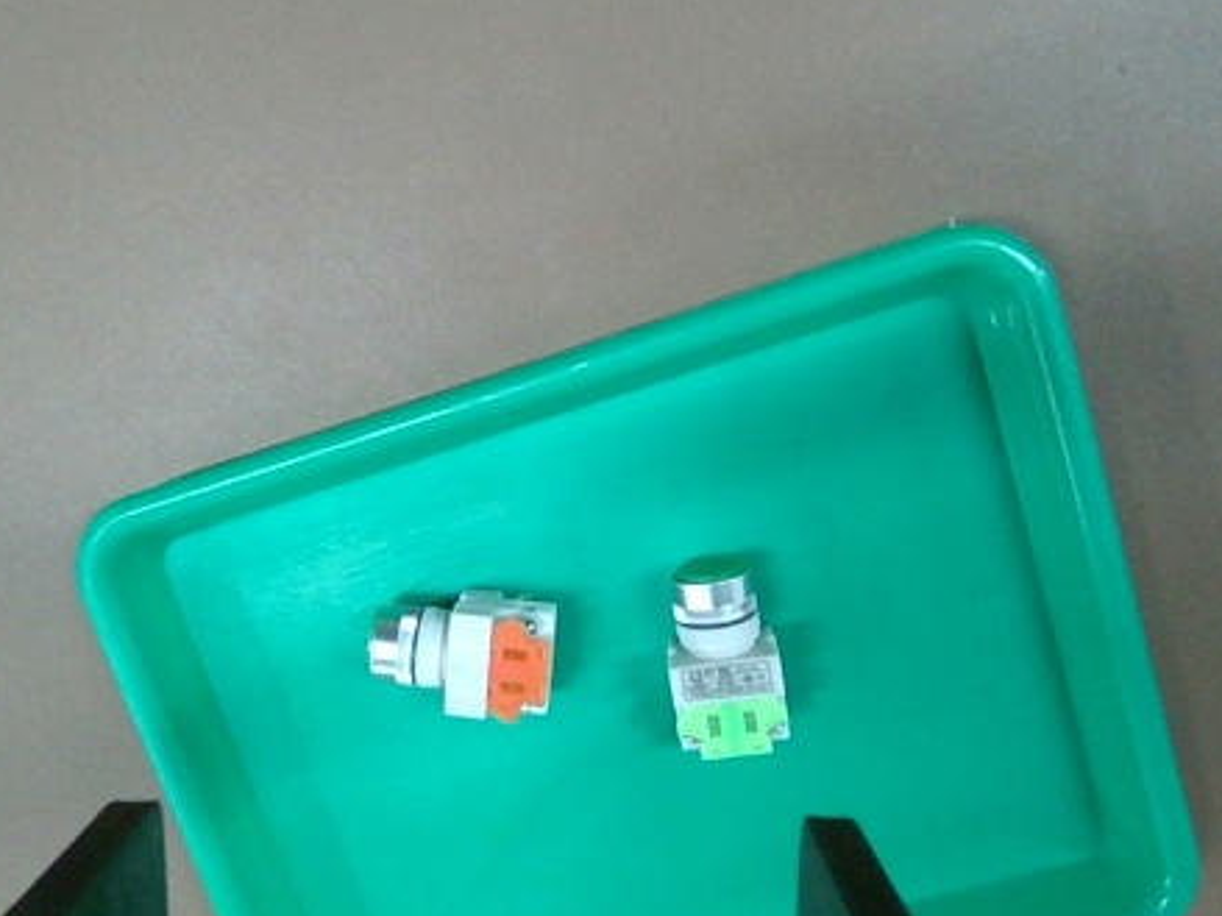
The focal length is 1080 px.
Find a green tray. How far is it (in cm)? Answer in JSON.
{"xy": [466, 909], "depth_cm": 41.2}
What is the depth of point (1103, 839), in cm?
38.2
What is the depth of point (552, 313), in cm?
36.6
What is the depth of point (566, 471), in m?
0.376
